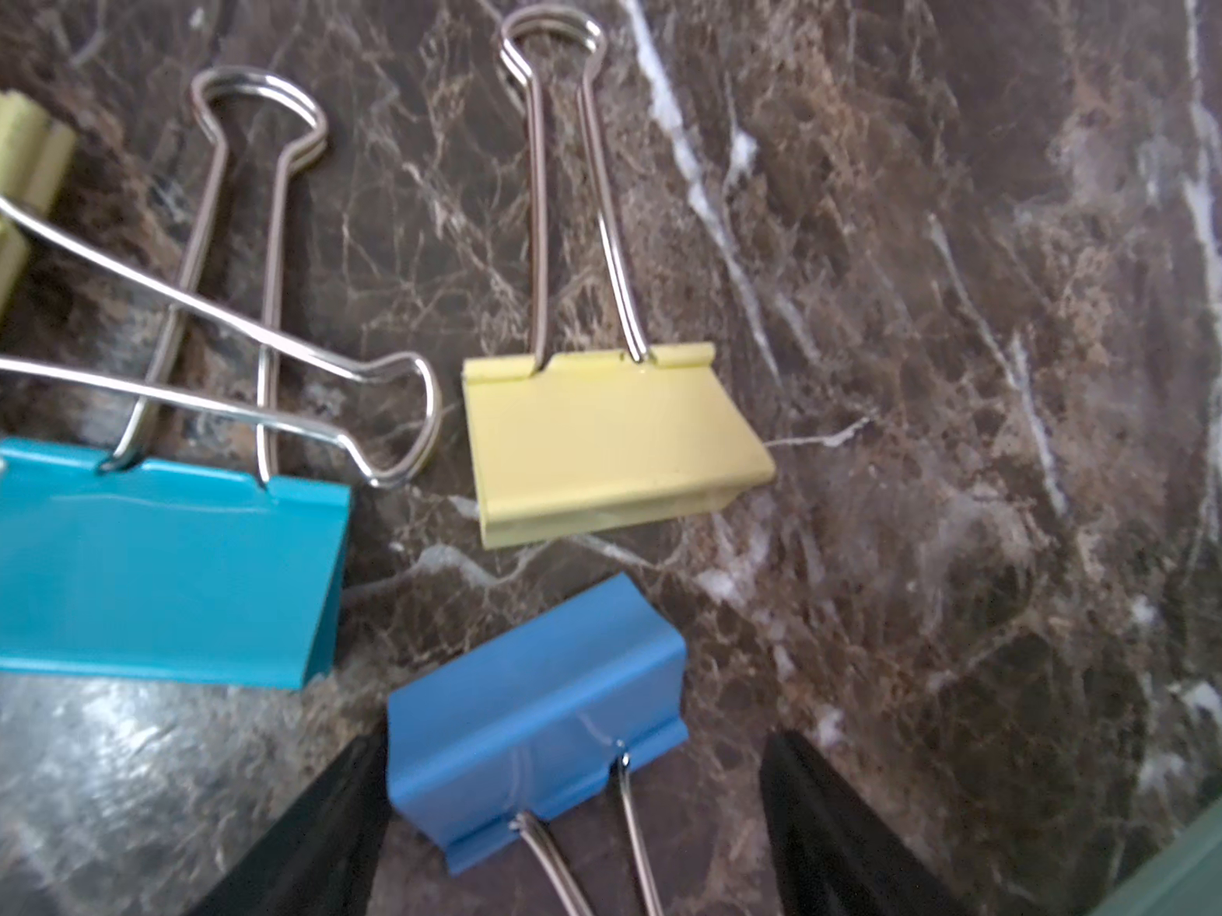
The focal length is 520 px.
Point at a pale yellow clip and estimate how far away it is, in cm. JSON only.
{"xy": [614, 438], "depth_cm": 9.3}
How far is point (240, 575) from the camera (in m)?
0.080
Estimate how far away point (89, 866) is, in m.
0.087
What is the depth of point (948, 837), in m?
0.131
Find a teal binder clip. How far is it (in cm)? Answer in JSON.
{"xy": [121, 565], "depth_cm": 7.6}
